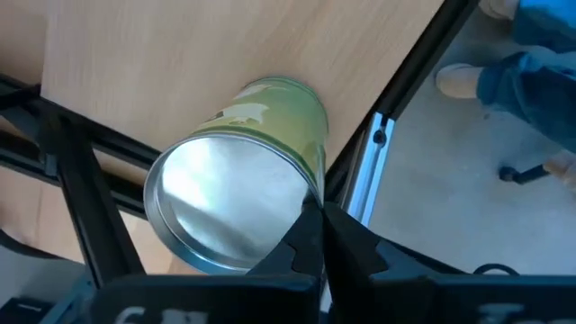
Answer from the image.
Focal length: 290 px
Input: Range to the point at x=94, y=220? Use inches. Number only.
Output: 6.8
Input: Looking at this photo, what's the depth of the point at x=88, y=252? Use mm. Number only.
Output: 160
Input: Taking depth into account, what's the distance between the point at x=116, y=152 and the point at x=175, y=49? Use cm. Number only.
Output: 10.3
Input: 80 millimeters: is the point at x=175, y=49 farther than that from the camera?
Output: Yes.
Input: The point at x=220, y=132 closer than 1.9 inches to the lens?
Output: No.
